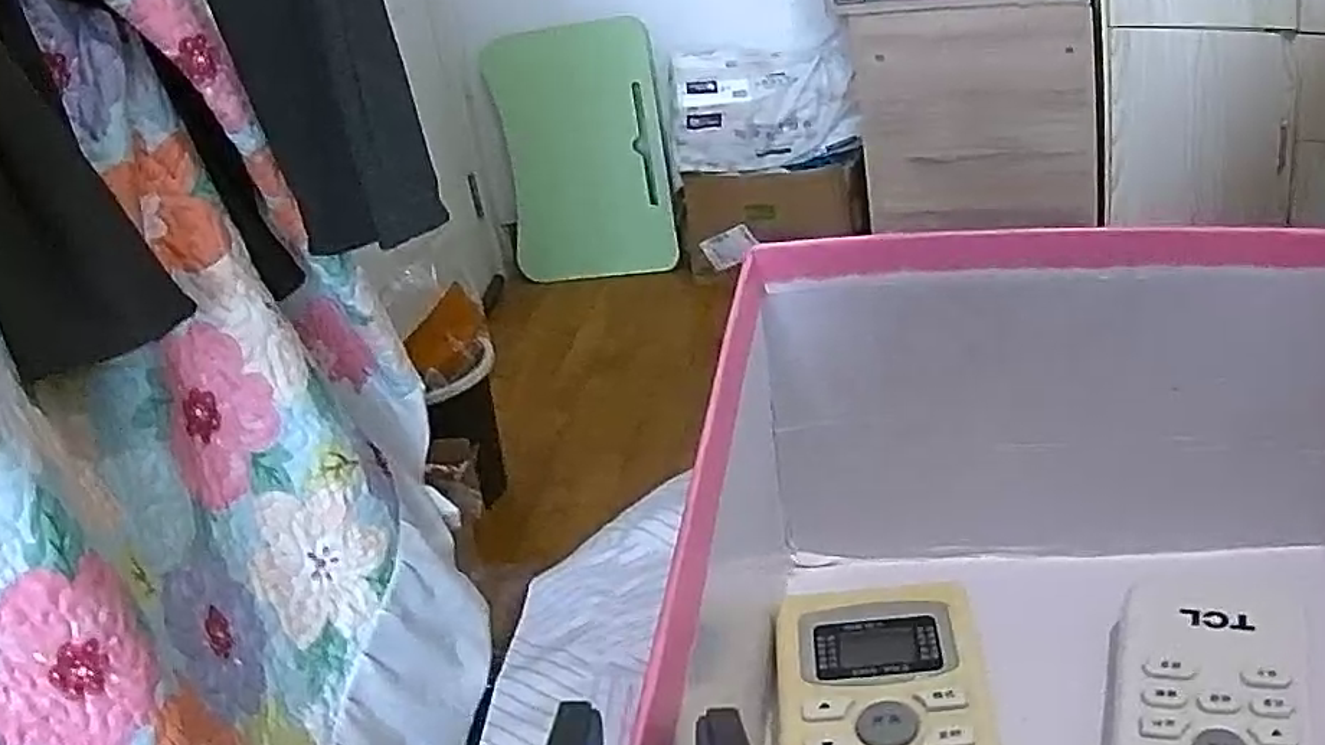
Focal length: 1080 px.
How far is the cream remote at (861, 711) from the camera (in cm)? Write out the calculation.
Physical size ≈ 5.5 cm
Opposite edges: (778, 714), (992, 707)
Size in pixels = sqrt((992 - 778)^2 + (714 - 707)^2) = 214 px
Distance = focal length * physical size / size in pixels = 1080 * 5.5 / 214 = 27.8 cm
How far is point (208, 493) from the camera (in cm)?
93.9
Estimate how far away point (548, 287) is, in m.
2.464
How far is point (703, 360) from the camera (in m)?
2.048
